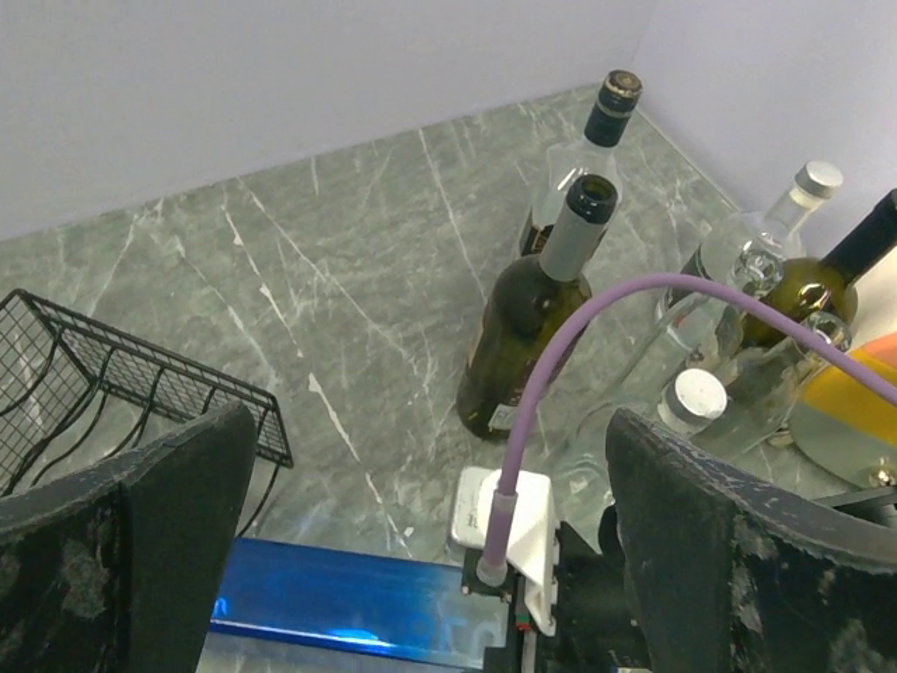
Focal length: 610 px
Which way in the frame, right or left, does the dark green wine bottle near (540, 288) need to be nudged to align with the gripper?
left
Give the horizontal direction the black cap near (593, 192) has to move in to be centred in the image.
left
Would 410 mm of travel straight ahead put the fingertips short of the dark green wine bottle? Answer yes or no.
no
